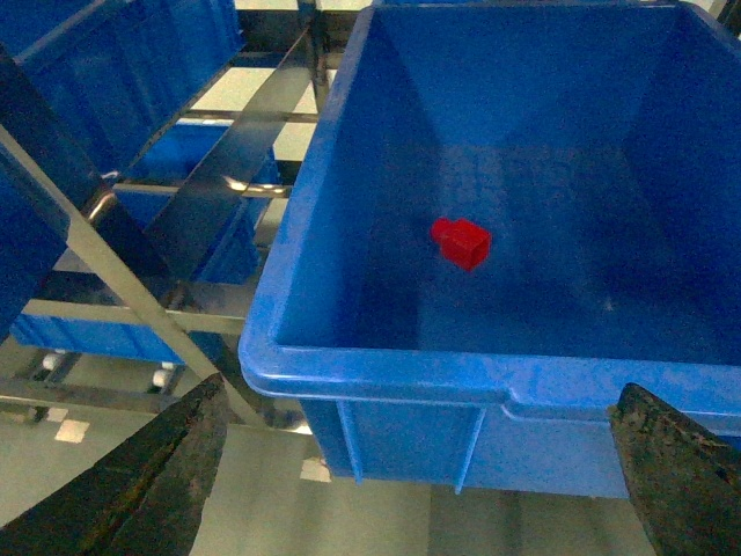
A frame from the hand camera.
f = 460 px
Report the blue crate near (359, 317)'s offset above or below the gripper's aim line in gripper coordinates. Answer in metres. down 0.170 m
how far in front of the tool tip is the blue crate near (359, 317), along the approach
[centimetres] 28.3 cm
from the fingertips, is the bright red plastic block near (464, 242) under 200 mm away no
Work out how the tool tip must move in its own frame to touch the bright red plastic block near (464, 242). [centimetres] right 6.8 cm, down 11.7 cm, forward 33.6 cm
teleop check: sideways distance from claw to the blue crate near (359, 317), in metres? left 0.032 m
